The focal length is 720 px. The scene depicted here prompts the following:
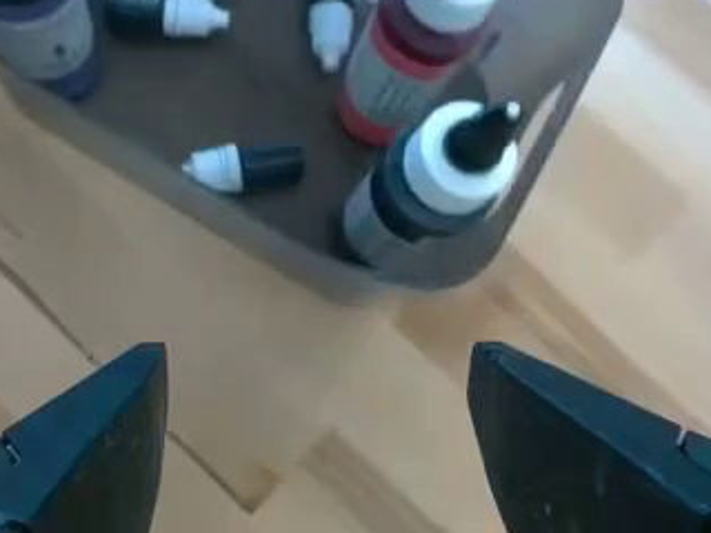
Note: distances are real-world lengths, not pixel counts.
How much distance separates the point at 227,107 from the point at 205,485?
14.8 centimetres

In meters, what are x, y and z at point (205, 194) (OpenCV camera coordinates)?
(-0.048, -0.023, 0.226)

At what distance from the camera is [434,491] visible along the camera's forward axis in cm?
27.4

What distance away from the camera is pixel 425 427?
27.9 cm

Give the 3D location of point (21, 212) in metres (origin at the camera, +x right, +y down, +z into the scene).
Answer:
(-0.129, -0.021, 0.265)

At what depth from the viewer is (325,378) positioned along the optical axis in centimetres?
27.6

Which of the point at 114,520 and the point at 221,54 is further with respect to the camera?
the point at 221,54

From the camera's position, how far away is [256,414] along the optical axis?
0.267 meters

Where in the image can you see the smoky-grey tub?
(294, 227)

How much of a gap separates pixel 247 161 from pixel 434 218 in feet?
0.293

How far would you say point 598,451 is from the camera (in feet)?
0.256

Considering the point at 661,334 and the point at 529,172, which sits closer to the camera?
the point at 529,172

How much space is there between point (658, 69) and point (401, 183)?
191mm

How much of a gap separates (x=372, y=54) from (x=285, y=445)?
0.142 m

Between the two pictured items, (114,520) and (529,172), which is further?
(529,172)

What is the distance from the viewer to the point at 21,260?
261mm

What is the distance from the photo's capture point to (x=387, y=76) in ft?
0.803

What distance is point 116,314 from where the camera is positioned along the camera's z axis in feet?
0.866
